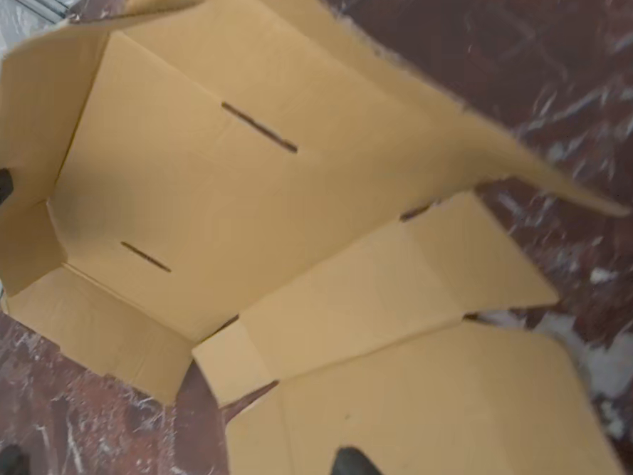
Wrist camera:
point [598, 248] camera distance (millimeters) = 272
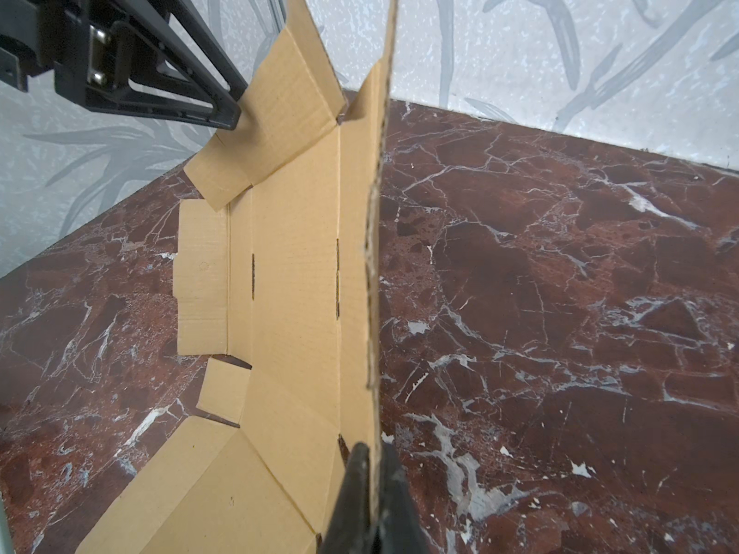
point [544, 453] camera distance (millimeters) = 231
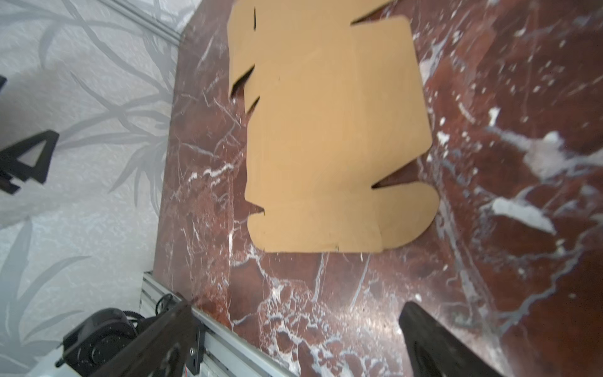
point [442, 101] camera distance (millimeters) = 157
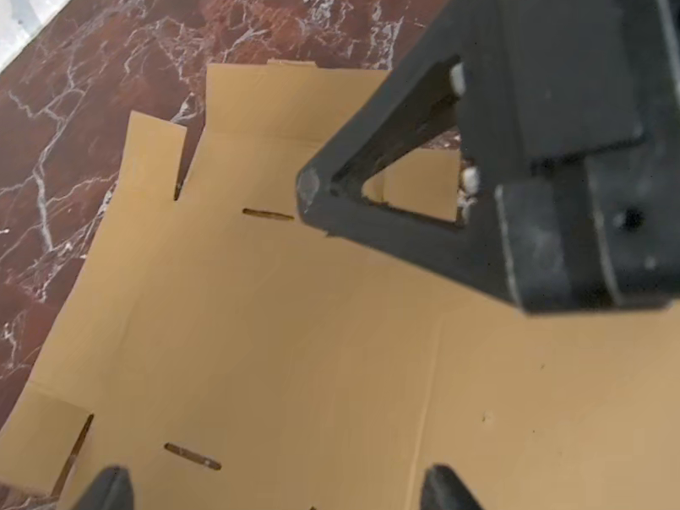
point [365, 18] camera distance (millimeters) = 425
